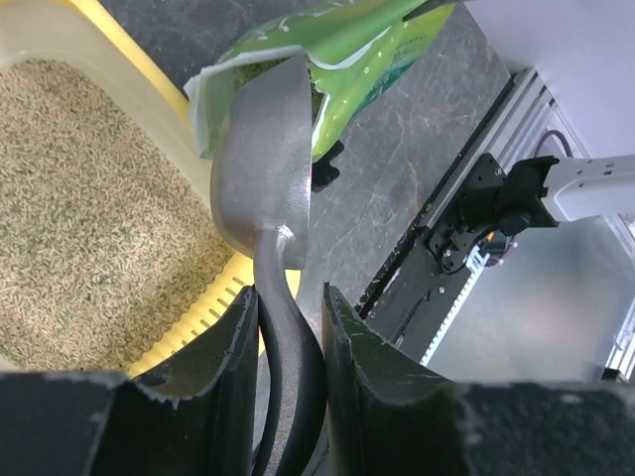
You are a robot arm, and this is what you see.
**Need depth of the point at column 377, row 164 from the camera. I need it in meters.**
0.589 meters

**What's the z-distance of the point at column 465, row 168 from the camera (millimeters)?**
666 millimeters

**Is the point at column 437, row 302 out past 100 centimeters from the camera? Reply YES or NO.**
NO

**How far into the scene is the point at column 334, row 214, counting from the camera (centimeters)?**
55.2 centimeters

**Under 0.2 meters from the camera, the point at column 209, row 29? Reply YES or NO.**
NO

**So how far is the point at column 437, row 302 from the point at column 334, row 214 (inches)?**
8.2 inches

